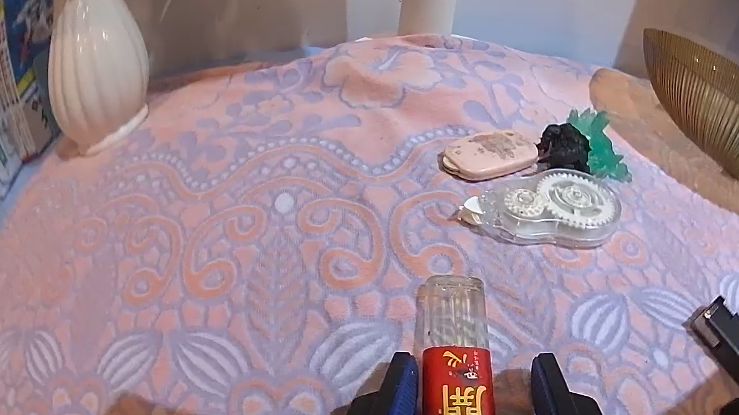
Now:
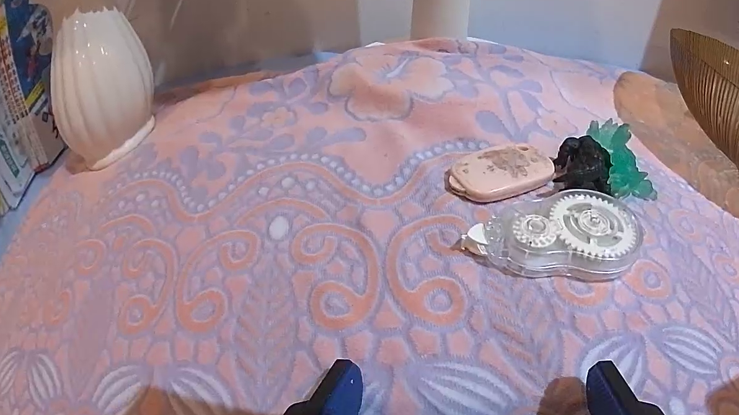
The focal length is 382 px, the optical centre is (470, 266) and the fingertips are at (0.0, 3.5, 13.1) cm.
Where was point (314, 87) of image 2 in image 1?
[308, 78]
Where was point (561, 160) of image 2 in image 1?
[544, 144]
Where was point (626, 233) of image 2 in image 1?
[606, 206]
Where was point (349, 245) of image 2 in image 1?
[353, 217]
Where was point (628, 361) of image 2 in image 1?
[613, 317]
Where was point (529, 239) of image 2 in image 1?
[520, 209]
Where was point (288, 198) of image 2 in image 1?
[290, 177]
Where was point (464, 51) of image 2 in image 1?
[449, 47]
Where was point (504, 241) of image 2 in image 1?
[497, 212]
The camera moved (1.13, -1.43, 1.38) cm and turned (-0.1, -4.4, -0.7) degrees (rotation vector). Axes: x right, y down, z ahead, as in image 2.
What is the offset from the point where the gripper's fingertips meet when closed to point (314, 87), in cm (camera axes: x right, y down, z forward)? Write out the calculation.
In image 1: (308, 78)
Lens distortion: too large to triangulate
Depth by eye ~ 23.5 cm
Right of the camera ~ -11.1 cm
Down from the camera ~ -12.8 cm
From the fingertips = (right, down, depth) - fingertips = (-11.1, -12.8, 23.5) - (0.0, 3.5, 13.1) = (-11.1, -16.3, 10.4) cm
If I closed now, would that point be between the fingertips? no
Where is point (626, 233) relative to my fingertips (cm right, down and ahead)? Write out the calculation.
In image 1: (606, 206)
Lens distortion: small
Corrected for the turn = (606, 206) rotated by (0.1, 4.4, 0.7) degrees = (641, 205)
Shift in y = 205 - 233 = -28 px
Pixels from centre = 205 - 266 = -61 px
Depth = (focal length * move down - pixels from centre * move ahead) / shift = (382 * (-1.43) - (-61) * 1.38) / (-28) = (-546.26 - (-84.18)) / (-28) = -462.08 / (-28) = 16.5 cm
Right of the camera ~ 7.2 cm
Down from the camera ~ -1.5 cm
From the fingertips = (right, down, depth) - fingertips = (7.2, -1.5, 16.5) - (0.0, 3.5, 13.1) = (7.2, -5.0, 3.4) cm
If I closed now, would that point be between the fingertips? no
